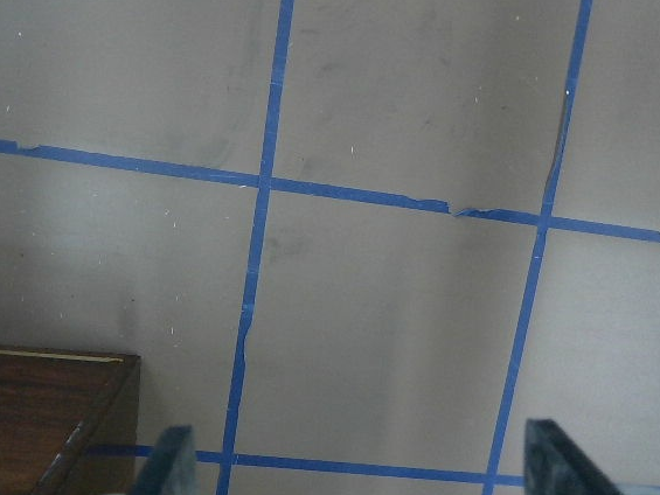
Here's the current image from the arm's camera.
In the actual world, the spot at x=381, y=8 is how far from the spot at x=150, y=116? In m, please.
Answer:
Going straight from the spot at x=381, y=8 to the spot at x=150, y=116 covers 0.197 m.
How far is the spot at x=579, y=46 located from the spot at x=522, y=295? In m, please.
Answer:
The distance of the spot at x=579, y=46 from the spot at x=522, y=295 is about 0.211 m.
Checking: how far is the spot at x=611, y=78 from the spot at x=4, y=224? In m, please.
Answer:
The direct distance between the spot at x=611, y=78 and the spot at x=4, y=224 works out to 0.500 m.
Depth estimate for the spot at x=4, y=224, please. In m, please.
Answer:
The spot at x=4, y=224 appears at a camera distance of 0.412 m.
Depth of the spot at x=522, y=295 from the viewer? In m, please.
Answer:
In this image, the depth of the spot at x=522, y=295 is roughly 0.473 m.
